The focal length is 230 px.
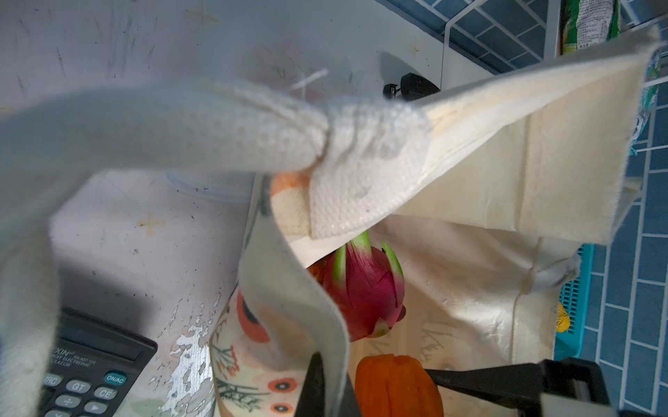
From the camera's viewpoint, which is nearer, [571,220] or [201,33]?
[571,220]

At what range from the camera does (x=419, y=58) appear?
1.364ft

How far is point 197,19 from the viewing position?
0.841ft

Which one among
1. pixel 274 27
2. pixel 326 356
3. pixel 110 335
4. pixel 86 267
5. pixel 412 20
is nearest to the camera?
pixel 326 356

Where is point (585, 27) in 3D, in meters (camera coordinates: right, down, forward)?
(0.316, -0.222, 0.287)

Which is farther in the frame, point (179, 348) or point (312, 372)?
point (179, 348)

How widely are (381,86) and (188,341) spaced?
43.2 cm

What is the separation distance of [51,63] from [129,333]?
23.7 cm

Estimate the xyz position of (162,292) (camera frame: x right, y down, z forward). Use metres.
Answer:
(-0.181, 0.072, 0.257)

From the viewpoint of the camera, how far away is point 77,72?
21.7cm

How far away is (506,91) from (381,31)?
0.392 metres

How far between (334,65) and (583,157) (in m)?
0.318

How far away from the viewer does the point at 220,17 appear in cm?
26.7

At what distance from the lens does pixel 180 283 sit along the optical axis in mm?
264

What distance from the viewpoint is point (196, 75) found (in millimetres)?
259

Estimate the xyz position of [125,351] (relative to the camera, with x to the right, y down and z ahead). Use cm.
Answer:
(-18.7, 11.2, 21.6)

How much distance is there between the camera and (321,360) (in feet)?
0.254

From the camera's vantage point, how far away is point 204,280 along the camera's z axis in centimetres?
27.5

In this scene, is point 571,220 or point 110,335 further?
point 110,335

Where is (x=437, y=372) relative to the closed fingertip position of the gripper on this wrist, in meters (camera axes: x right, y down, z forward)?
(0.080, 0.050, 0.073)

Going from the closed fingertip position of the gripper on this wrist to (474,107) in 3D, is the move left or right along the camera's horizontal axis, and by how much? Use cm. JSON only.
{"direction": "right", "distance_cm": 4.5}

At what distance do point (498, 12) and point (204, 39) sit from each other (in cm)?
47.7

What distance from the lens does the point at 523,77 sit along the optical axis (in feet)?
0.232

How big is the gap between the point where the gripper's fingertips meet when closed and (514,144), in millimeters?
129

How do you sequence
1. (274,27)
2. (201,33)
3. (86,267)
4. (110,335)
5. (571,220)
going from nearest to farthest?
1. (571,220)
2. (110,335)
3. (86,267)
4. (201,33)
5. (274,27)

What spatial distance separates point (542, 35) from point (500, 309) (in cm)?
50.4

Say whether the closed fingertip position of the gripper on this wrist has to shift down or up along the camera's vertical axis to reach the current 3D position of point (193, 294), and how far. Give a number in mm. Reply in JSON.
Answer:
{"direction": "down", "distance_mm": 28}
